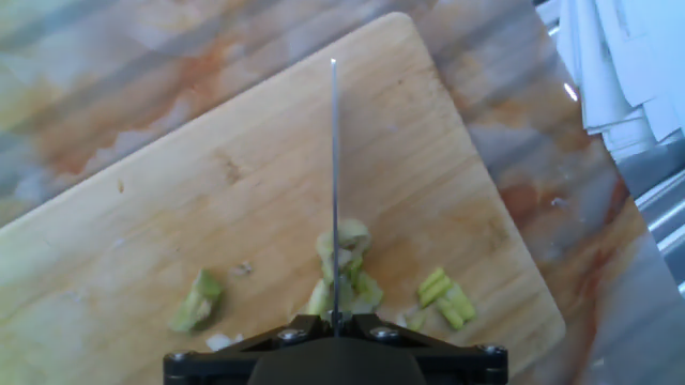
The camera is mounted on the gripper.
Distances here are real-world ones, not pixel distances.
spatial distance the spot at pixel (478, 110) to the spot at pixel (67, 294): 10.0 inches.
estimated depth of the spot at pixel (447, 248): 11.5 inches.
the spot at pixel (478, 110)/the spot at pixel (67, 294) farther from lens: The spot at pixel (478, 110).
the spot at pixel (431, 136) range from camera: 11.1 inches.
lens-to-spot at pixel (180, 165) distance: 9.9 inches.
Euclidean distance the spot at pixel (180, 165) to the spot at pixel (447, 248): 6.3 inches.
